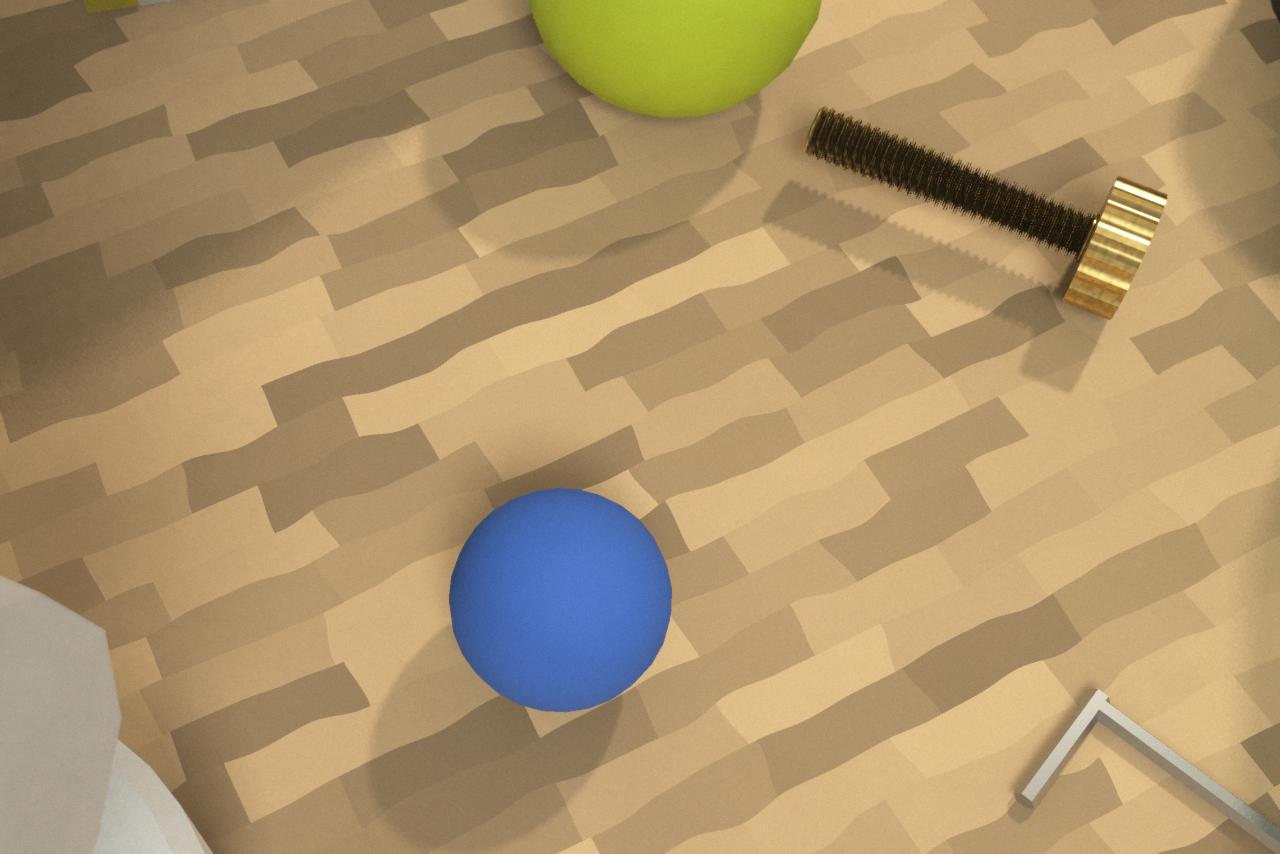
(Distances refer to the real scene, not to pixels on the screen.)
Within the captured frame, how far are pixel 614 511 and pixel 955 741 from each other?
0.079 meters

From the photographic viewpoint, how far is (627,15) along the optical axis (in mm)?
322

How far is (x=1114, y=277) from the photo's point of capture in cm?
32.4

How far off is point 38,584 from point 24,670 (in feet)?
0.532

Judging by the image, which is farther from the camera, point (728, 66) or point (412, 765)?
point (728, 66)

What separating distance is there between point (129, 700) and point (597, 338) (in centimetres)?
11.8

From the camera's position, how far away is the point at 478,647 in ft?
0.881

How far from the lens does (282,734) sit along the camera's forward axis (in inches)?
11.29

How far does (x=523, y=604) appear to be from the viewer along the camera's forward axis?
262 millimetres

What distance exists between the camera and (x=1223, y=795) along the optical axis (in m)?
0.286

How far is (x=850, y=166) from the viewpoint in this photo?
0.346 metres

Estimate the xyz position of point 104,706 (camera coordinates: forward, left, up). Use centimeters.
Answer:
(16.8, 5.7, -3.0)

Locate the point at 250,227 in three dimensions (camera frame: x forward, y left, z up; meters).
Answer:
(0.344, 0.085, 0.044)

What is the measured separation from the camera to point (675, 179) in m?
0.357

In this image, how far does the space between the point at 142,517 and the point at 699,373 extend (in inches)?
4.57

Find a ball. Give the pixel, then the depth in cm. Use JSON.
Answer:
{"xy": [560, 600], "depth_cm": 26.2}

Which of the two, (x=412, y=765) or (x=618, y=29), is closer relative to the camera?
(x=412, y=765)
